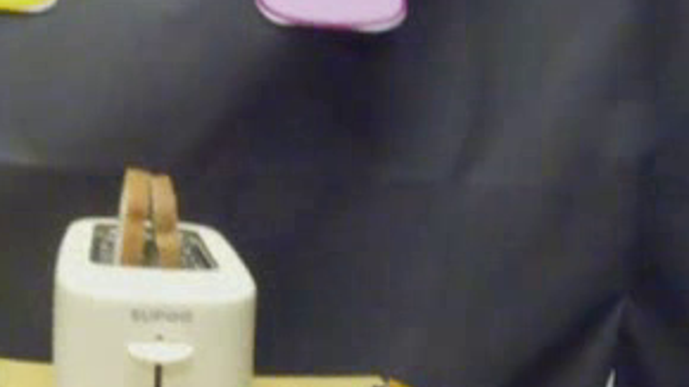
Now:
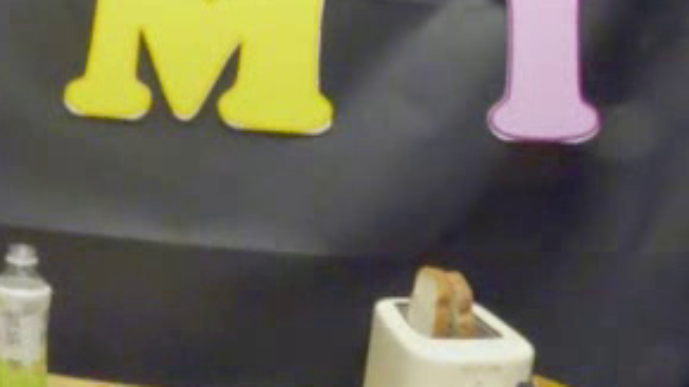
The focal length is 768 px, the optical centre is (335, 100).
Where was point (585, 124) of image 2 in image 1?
[386, 8]
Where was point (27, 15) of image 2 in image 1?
out of view
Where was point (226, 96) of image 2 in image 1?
out of view
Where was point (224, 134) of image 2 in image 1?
out of view
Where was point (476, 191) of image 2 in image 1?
[242, 89]
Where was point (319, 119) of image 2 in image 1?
out of view
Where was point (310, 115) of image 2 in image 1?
out of view
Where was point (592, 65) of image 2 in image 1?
out of view
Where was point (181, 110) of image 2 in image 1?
out of view
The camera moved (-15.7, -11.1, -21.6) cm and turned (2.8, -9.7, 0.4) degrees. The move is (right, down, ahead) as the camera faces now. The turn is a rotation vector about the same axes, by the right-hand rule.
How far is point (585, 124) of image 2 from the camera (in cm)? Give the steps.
In image 1: (386, 8)
Lens distortion: too large to triangulate
Depth ~ 104.1 cm
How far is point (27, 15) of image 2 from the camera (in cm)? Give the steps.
In image 1: out of view, so can't triangulate
Depth ~ 94.5 cm
